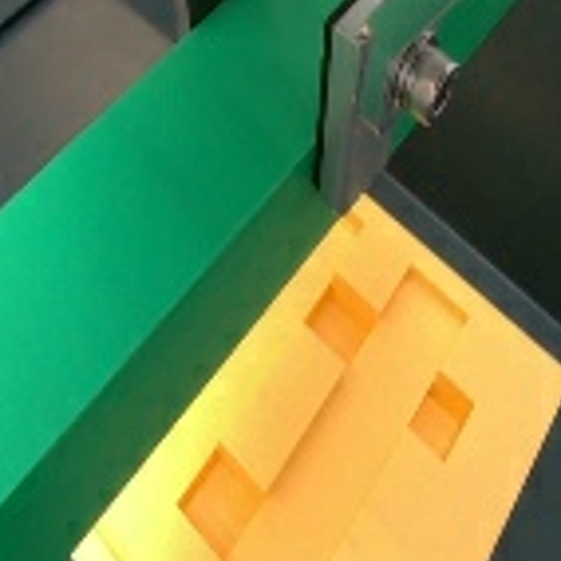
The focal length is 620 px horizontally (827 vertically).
In terms of distance from the camera, by what margin does the point at (424, 389) exceed the point at (231, 314)? No need to be exact. Use a full sentence. -> How much farther the point at (424, 389) is than the point at (231, 314) from the camera: 222 millimetres.
I want to know how far the point at (116, 227) is from the point at (377, 290). No need to be exact. Use a full sentence. -> From the point at (116, 227) to the point at (377, 290) it is 266 millimetres.
is the point at (369, 250) further away than 200 millimetres from cam
Write 1 for yes and 0 for no. -> 1
Tell me the distance from the viewpoint to the point at (377, 290). No need to be exact. Use a full sentence. -> The z-distance from the camera to the point at (377, 290) is 365 millimetres.
